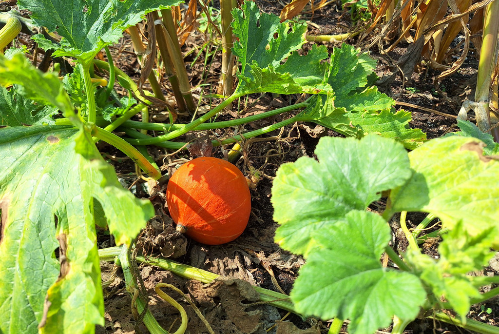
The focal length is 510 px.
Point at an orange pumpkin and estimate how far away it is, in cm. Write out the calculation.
Position in the image: (209, 201)
Edge pixels: (184, 164), (234, 238)
Span in pixels = sqrt((234 - 184)^2 + (238 - 164)^2) = 89 px
Real span: about 18.4 cm
Distance = focal length * real span / span in pixels = 510 * 18.4 / 89 = 105.4 cm
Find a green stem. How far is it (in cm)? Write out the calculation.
Position in the image: (201, 277)
Edge pixels: (99, 250), (293, 305)
Span in pixels = sqrt((293 - 99)^2 + (305 - 250)^2) = 202 px
Real span: about 39.6 cm
Distance = focal length * real span / span in pixels = 510 * 39.6 / 202 = 100.0 cm
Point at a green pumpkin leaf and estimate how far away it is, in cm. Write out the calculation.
Position in the image: (333, 186)
Edge pixels: (275, 233), (399, 144)
Span in pixels = sqrt((399 - 275)^2 + (233 - 144)^2) = 153 px
Real span: about 22.1 cm
Distance = focal length * real span / span in pixels = 510 * 22.1 / 153 = 73.7 cm
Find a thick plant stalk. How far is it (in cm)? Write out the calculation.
Position in the image: (176, 56)
Edge pixels: (162, 9), (193, 112)
Span in pixels = sqrt((193 - 162)^2 + (112 - 9)^2) = 108 px
Real span: about 25.3 cm
Distance = focal length * real span / span in pixels = 510 * 25.3 / 108 = 119.5 cm
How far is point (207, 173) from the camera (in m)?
1.045
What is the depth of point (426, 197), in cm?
73.0
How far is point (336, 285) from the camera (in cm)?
66.6
